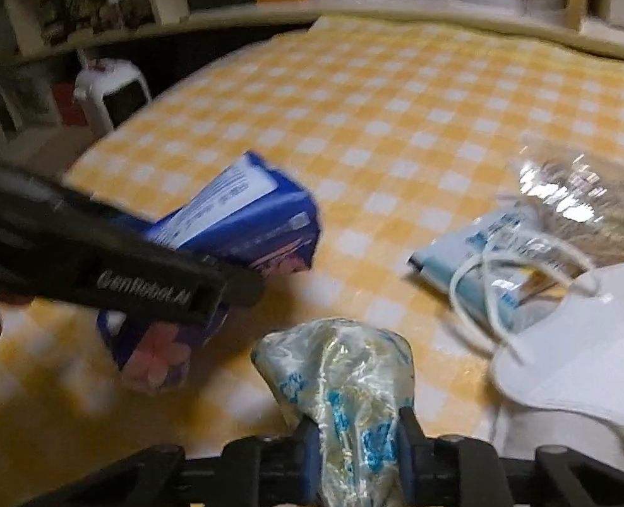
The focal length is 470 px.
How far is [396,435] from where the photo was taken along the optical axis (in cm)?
10.7

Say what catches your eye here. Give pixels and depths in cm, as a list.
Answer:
- silky pouch [340, 394]: 11.6 cm

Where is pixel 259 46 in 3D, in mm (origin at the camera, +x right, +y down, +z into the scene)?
(-73, -269, 568)

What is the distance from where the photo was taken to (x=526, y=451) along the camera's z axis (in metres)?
0.170

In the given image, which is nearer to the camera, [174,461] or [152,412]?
[174,461]

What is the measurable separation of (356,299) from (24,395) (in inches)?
8.57

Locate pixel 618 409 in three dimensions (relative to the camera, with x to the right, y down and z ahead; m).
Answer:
(0.135, 0.067, 0.167)

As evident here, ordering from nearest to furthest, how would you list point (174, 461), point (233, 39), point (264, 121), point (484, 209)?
point (174, 461) → point (484, 209) → point (264, 121) → point (233, 39)

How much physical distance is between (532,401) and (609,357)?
4.7cm

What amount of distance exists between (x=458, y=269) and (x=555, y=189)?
0.083 metres

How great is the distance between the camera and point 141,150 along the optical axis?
40.3 cm

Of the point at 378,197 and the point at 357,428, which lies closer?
the point at 357,428

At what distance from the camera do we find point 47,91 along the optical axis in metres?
1.203

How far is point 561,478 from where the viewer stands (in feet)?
0.219

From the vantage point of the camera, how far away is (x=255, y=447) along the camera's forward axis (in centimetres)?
8.5

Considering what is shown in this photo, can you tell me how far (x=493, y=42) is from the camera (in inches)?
18.46

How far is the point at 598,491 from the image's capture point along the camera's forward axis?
0.209 feet

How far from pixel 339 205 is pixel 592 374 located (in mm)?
192
